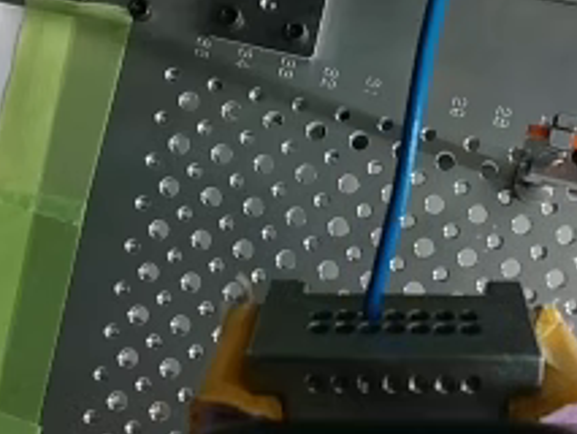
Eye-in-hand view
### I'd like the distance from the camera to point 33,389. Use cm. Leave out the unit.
39.1

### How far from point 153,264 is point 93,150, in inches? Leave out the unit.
2.3

